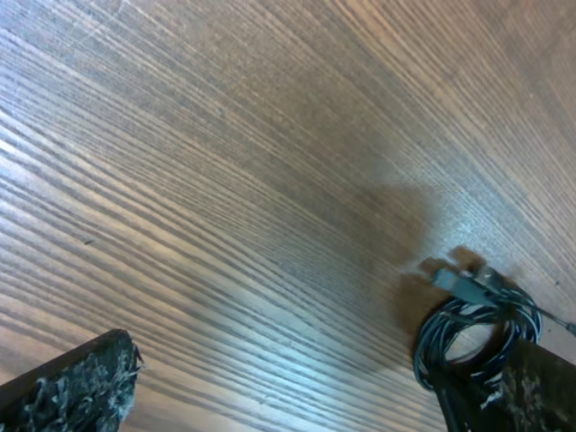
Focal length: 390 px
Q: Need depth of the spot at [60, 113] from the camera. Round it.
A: 7 in.
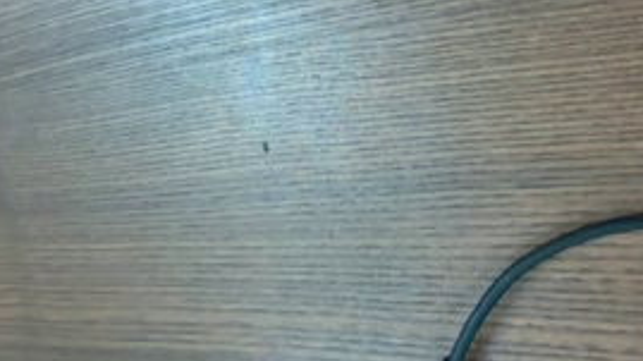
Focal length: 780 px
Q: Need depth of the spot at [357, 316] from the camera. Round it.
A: 10 in.
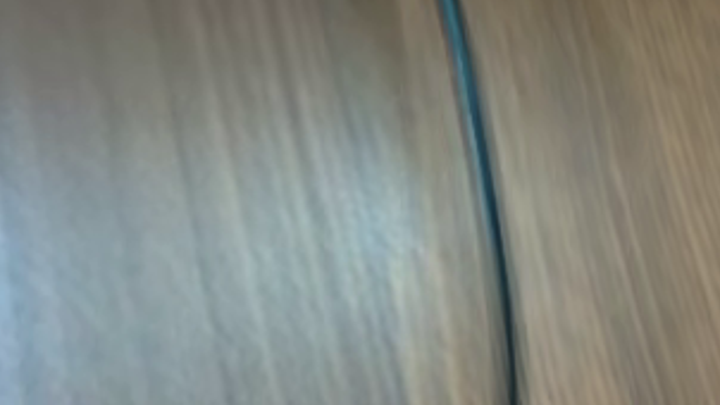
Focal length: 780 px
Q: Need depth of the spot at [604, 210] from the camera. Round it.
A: 7 in.
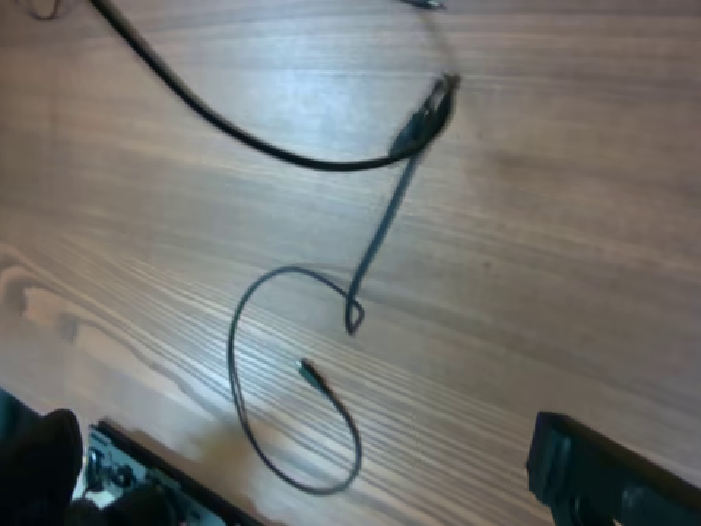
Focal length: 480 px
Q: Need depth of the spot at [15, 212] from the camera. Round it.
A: 25 in.
